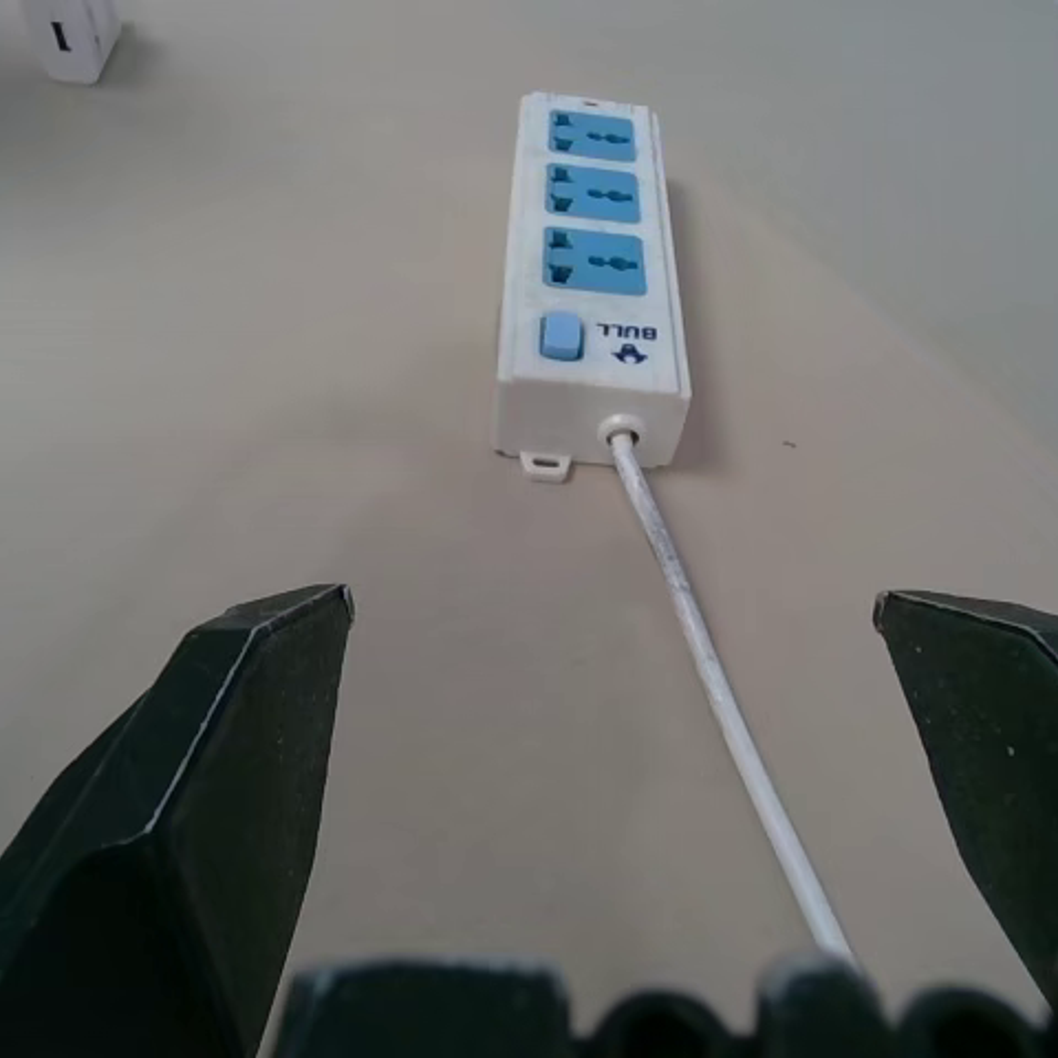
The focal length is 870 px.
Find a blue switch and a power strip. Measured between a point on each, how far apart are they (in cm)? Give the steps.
Blue switch: at (563, 331), depth ≈ 25.5 cm
Power strip: at (591, 364), depth ≈ 25.5 cm
Difference in the image plane ≈ 1.3 cm
Depth difference = 25.5 - 25.5 = 0.0 cm
Distance = √(difference in the image plane² + depth difference²) = √(1.3² + 0.0²) = 1.3 cm
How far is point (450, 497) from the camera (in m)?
0.27
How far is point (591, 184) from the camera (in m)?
0.32
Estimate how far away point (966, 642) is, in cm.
8.5
